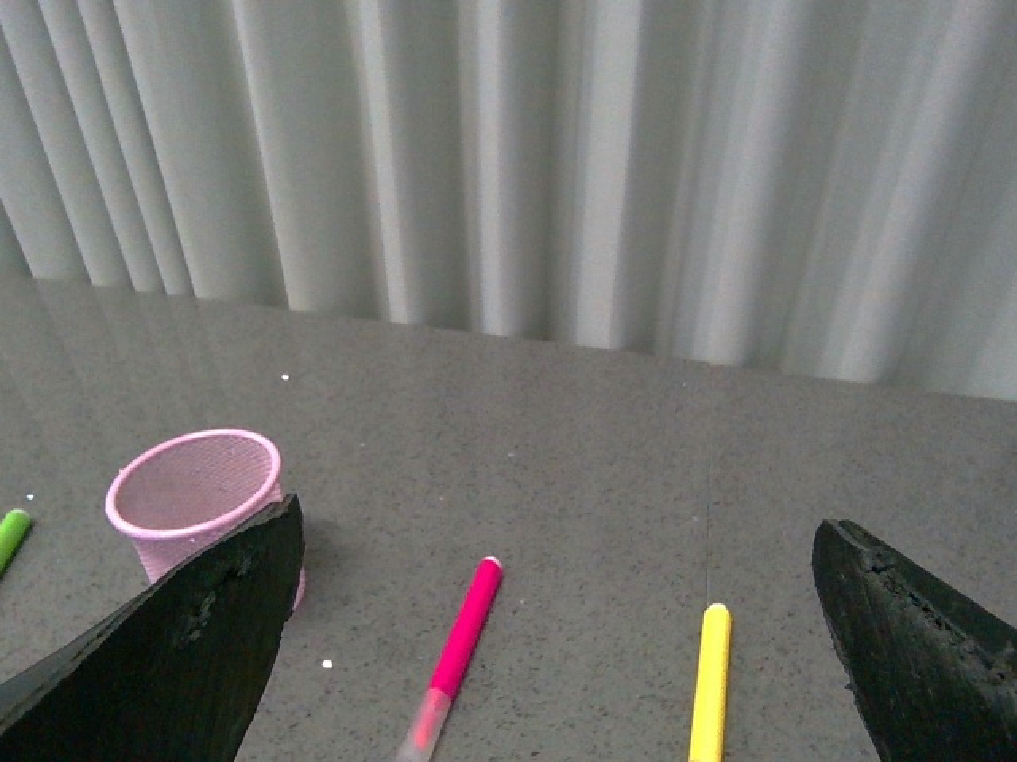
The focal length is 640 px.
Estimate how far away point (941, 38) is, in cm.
48.3
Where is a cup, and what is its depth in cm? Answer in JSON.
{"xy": [196, 494], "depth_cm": 38.6}
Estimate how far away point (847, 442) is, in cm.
53.4
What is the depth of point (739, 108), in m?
0.550
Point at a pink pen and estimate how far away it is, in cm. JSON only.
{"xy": [463, 637], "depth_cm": 35.7}
